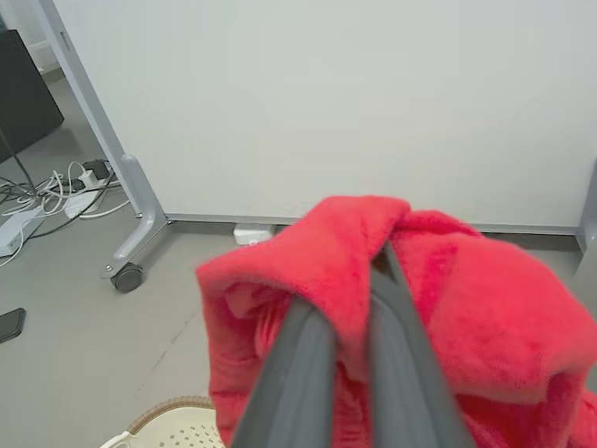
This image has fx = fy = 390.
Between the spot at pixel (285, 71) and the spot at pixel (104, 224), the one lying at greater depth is the spot at pixel (104, 224).
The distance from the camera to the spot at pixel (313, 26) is 58cm.
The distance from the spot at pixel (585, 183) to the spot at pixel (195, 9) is 71cm.
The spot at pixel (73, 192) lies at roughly 133cm from the camera.
